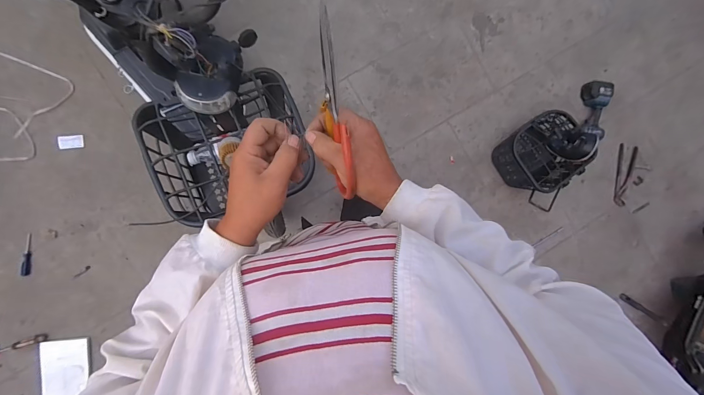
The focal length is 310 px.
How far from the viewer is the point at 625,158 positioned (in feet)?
5.238

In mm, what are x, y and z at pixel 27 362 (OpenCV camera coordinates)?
(-1297, 658, 1230)

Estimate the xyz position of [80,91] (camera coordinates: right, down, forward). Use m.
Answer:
(-1.141, -0.447, 1.296)

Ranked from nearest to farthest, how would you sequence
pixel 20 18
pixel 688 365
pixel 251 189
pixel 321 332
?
1. pixel 321 332
2. pixel 251 189
3. pixel 20 18
4. pixel 688 365

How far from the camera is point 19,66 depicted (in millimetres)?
1249

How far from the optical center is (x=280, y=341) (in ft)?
0.686

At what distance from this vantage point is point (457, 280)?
9.48 inches

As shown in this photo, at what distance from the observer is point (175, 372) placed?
8.39 inches

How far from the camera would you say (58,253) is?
126.2 centimetres

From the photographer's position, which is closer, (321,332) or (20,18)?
(321,332)

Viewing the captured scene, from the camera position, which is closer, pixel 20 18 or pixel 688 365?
pixel 20 18

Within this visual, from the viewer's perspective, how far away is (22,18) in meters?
1.202

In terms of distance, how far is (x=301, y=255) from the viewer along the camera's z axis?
0.901ft

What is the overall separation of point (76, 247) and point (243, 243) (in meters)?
1.406

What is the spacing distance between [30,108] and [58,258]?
0.624m

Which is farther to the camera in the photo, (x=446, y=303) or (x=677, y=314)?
(x=677, y=314)

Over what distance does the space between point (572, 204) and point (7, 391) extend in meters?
2.582

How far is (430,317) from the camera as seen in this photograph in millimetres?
211

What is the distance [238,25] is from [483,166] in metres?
1.300

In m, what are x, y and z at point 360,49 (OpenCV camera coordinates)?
(0.038, -0.680, 1.415)

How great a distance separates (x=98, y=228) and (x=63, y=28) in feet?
2.659

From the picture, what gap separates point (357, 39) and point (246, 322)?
145.4 centimetres

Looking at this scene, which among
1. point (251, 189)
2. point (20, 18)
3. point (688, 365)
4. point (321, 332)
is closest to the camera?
point (321, 332)
